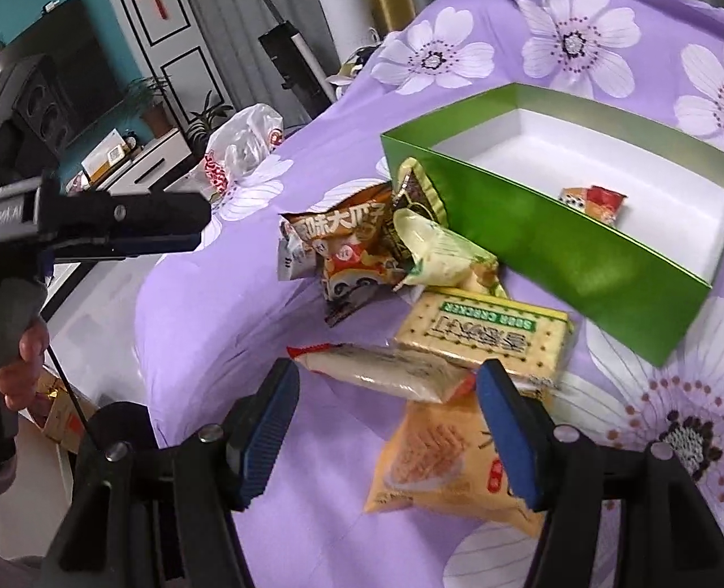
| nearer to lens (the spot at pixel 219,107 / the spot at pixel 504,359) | the spot at pixel 504,359 |
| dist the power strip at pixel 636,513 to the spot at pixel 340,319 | not in this picture |
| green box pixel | 565,241 |
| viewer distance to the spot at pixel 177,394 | 25.6 centimetres |
